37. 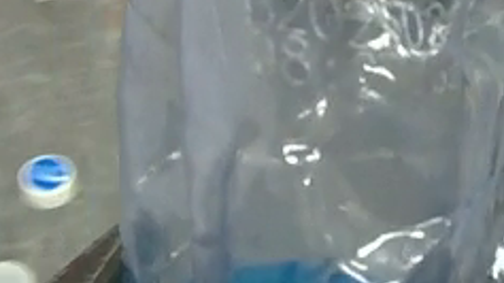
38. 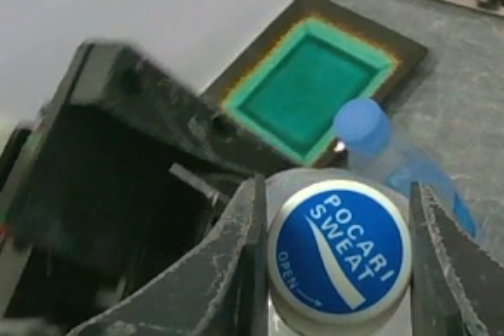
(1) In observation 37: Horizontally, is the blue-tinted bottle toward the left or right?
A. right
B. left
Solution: A.
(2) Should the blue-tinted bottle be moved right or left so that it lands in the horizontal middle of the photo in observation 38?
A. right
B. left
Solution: B.
